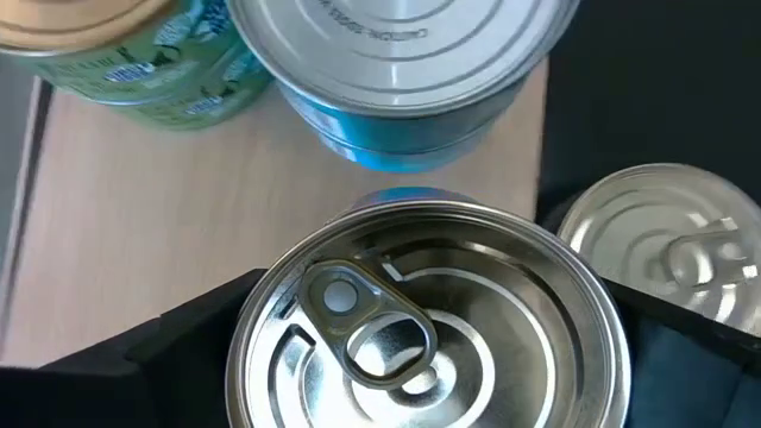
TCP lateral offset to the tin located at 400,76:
Left by 0.6 cm
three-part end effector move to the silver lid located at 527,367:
Right by 2.0 cm, down by 0.2 cm and back by 3.1 cm
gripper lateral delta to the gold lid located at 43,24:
Left by 9.0 cm
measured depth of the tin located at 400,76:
8.8 cm
